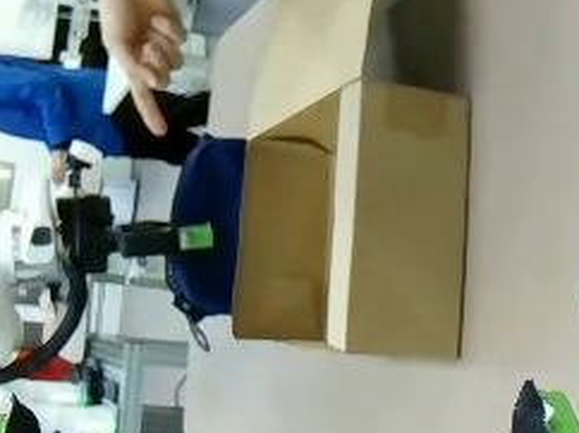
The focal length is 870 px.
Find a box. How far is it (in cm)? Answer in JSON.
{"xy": [350, 261], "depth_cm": 55.3}
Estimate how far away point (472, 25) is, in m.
0.611
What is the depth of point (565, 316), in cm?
47.0
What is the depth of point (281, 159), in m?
0.788
